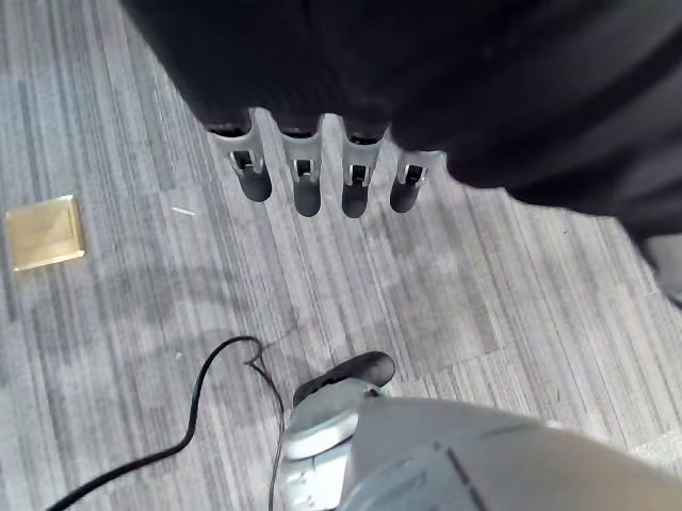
<question>Estimate the distance between the camera and the spot at (161, 101). Answer in centimetres. Format: JSON</question>
<answer>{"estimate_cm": 64.5}</answer>
<question>Who's closer to the camera, the spot at (370, 118) or the spot at (467, 432)? Format: JSON</question>
<answer>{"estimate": "spot at (370, 118)"}</answer>
<question>Is the spot at (330, 22) less than 4.4 centimeters from the camera? Format: JSON</question>
<answer>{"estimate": false}</answer>
<question>Need the closer of the spot at (586, 72) and the spot at (191, 172) to the camera. Format: JSON</question>
<answer>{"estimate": "spot at (586, 72)"}</answer>
<question>Estimate depth: the spot at (420, 452). Answer in centimetres. Format: JSON</question>
<answer>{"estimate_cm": 15.6}</answer>
<question>Could you tell me how far apart the spot at (420, 452) and the spot at (330, 22) really are? Answer in centimetres. Format: JSON</question>
<answer>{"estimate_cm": 16.6}</answer>
<question>how far is it the spot at (370, 118) to the spot at (161, 101)
Answer in centimetres. Format: JSON</question>
<answer>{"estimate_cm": 69.0}</answer>
